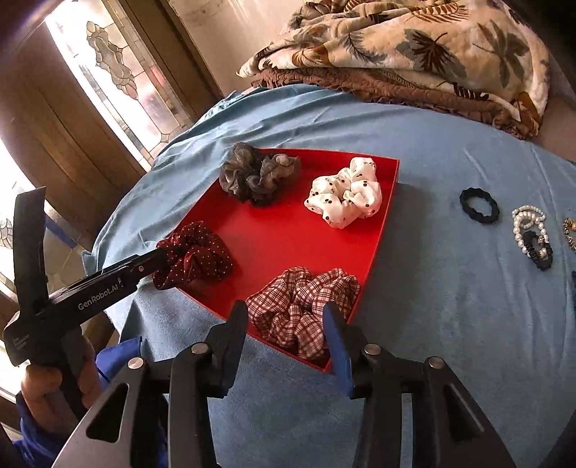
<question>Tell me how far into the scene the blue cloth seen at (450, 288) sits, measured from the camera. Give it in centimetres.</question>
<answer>Somewhere near 15.9 cm.</answer>
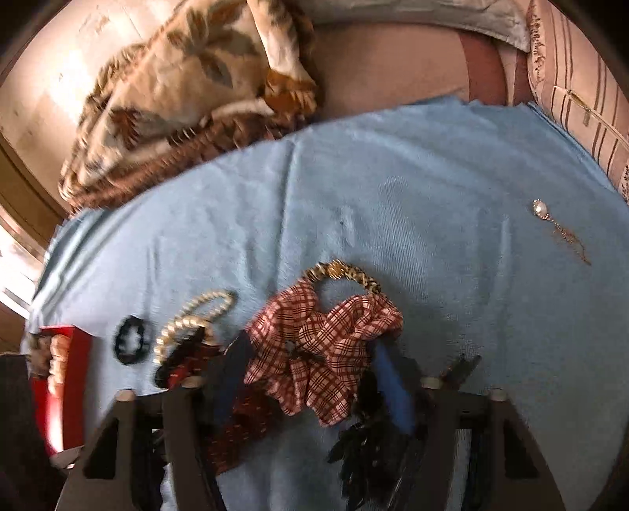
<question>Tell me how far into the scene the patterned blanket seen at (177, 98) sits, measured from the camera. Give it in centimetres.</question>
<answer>Somewhere near 23.6 cm.</answer>
